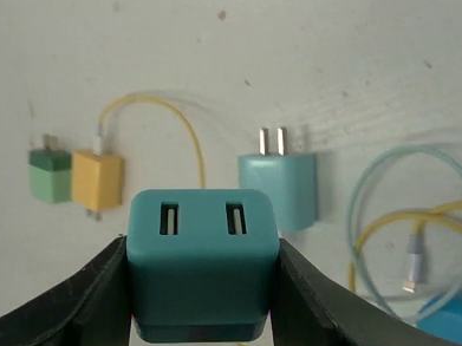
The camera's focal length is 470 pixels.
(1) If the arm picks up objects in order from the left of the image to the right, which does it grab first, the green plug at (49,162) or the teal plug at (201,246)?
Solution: the green plug
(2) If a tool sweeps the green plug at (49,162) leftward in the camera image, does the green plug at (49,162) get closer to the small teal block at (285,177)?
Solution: no
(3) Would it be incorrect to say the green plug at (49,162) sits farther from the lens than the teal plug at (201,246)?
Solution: no
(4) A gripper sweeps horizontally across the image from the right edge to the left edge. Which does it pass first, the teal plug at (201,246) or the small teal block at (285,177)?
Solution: the small teal block
